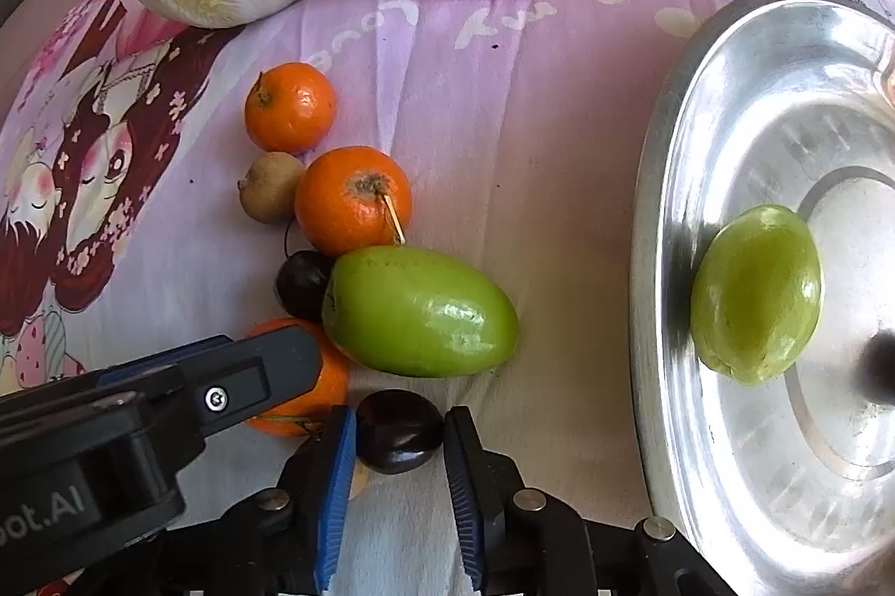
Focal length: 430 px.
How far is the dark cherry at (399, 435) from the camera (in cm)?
13.3
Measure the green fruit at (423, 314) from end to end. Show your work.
Actual size ≈ 5.5 cm
Opposite edges: (325, 294), (517, 334)
Size in pixels = √((517 - 325)² + (334 - 294)²) = 196 px
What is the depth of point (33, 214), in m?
0.253
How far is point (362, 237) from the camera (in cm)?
12.7
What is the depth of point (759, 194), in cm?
10.1
